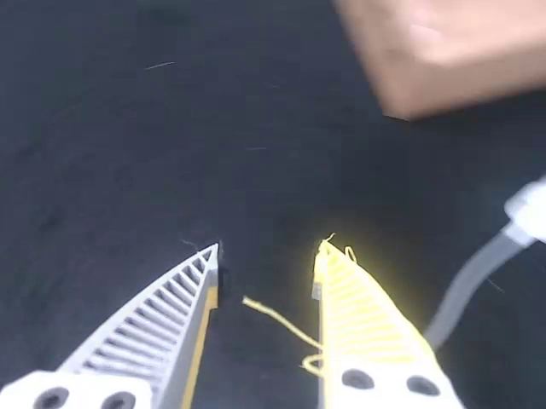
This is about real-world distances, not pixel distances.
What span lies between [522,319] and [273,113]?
0.177 m

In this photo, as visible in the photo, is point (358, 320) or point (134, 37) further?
point (134, 37)

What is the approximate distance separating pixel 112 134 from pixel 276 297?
0.485ft

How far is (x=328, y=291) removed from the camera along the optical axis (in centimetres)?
11.0

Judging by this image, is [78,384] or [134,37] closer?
[78,384]

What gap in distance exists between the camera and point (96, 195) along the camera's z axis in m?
0.236

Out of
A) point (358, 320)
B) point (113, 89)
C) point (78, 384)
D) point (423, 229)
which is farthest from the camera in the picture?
point (113, 89)

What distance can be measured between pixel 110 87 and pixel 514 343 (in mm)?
281

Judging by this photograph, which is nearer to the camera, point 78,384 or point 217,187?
point 78,384

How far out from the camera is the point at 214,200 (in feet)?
0.754

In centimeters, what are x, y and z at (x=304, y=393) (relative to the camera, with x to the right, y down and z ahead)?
(2.0, 9.4, 18.9)

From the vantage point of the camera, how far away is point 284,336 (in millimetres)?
199

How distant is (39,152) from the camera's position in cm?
25.0

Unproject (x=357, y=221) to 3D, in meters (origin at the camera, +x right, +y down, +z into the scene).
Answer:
(0.053, 0.013, 0.218)

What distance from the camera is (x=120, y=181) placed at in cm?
23.8

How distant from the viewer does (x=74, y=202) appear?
235 mm

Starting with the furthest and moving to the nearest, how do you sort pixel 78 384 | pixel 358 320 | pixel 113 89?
pixel 113 89
pixel 358 320
pixel 78 384

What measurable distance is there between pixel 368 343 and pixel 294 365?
4.59 inches

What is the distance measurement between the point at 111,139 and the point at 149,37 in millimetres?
84

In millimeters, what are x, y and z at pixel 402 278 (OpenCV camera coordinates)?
(73, 41, 205)

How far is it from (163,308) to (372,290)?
57 mm

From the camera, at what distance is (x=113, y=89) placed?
264 mm

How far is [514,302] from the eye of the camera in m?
0.197
